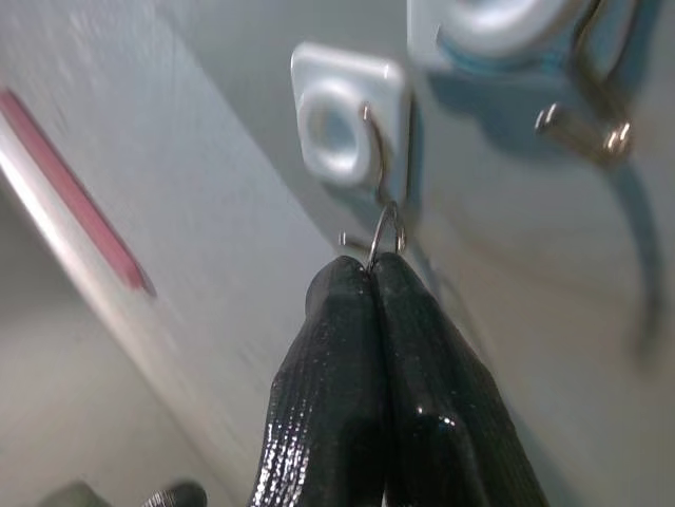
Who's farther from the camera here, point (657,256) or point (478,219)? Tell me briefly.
Point (478,219) is the more distant one.
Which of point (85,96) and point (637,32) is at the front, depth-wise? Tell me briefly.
The nearer one is point (637,32).
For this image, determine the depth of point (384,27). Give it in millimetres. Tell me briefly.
98 millimetres or so.
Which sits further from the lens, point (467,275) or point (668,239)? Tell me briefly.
It would be point (467,275).
